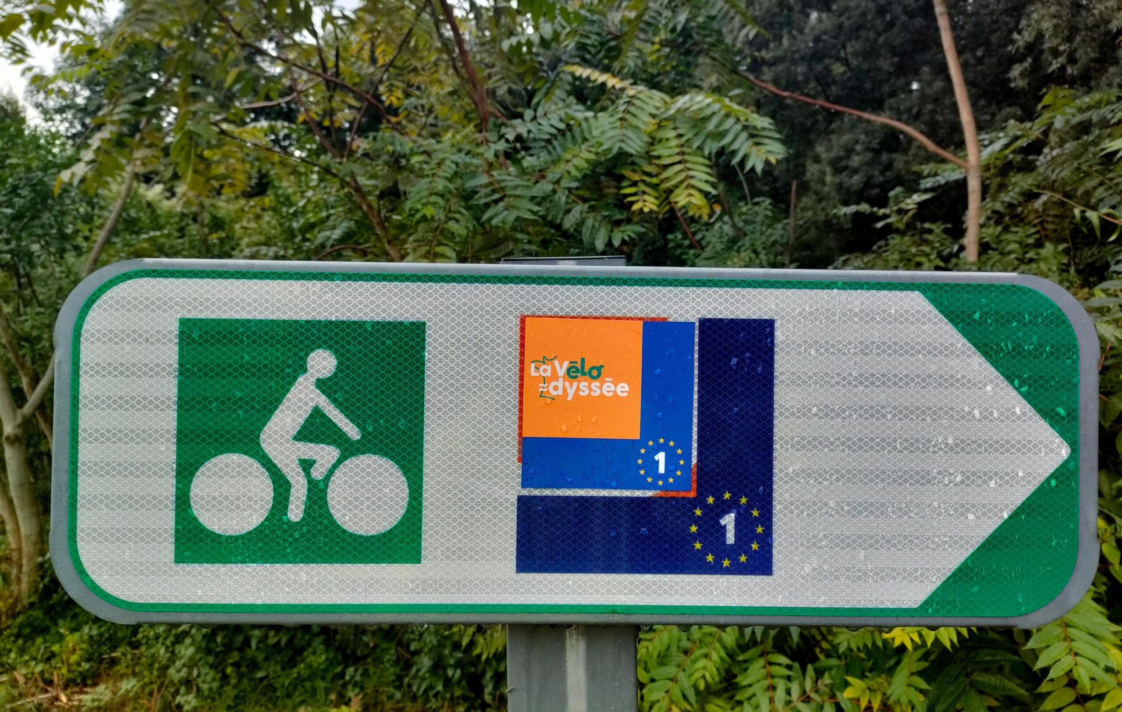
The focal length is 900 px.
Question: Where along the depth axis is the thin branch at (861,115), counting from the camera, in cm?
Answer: 158.2 cm

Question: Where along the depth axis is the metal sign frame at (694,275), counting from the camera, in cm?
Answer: 57.5 cm

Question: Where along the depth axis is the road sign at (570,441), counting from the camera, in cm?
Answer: 57.8 cm

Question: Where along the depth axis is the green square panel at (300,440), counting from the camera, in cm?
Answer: 57.4 cm

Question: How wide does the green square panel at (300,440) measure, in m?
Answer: 0.162 m

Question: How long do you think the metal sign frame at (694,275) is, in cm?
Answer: 66.5 cm

